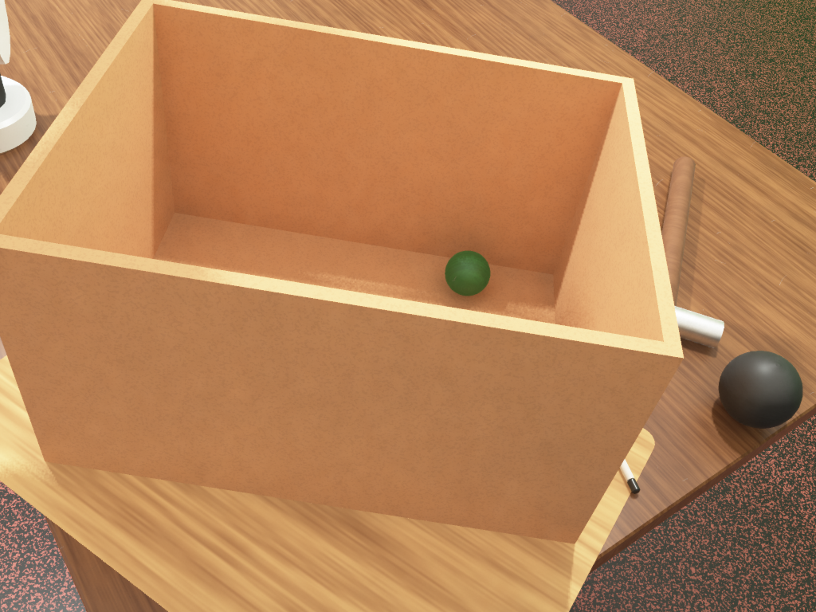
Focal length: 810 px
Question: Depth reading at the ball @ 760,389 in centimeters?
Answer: 66.8

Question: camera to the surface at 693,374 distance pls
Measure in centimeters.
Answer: 74.6

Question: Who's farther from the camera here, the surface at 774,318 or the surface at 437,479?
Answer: surface at 774,318

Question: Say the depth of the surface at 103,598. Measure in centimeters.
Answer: 53.9

